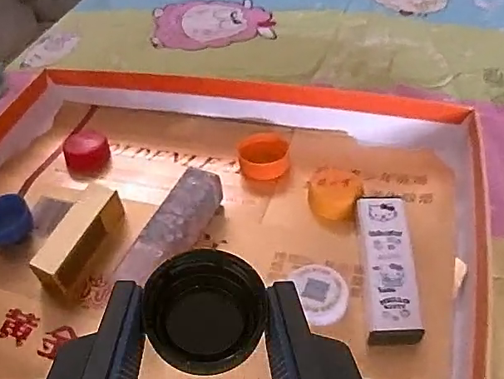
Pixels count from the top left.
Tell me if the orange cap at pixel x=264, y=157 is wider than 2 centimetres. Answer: yes
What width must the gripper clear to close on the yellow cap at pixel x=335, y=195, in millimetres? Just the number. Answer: 29
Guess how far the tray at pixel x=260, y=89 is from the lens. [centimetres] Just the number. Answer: 31.6
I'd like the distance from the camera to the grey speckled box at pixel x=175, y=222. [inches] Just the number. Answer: 9.7
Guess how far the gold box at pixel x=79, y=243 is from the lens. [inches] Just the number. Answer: 9.9
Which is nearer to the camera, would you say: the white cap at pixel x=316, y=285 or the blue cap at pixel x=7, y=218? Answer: white cap
